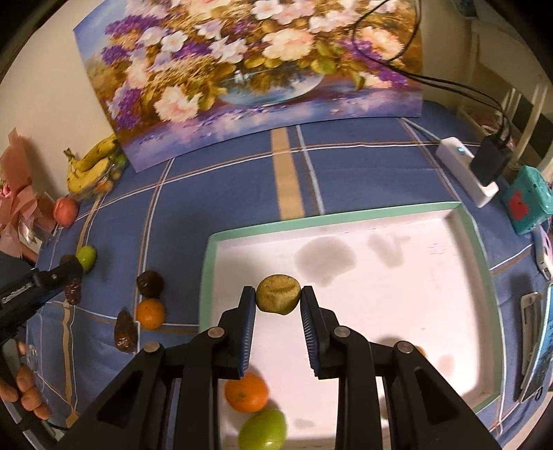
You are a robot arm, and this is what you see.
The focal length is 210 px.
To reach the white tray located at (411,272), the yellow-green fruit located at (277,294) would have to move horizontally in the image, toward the right.
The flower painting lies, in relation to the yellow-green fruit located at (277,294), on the left side of it in the image.
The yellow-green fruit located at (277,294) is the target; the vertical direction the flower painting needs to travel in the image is down.
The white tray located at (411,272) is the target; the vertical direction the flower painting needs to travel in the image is down.
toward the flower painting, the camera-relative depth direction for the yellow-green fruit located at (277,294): farther
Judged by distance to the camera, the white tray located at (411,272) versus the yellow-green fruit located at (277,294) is farther.
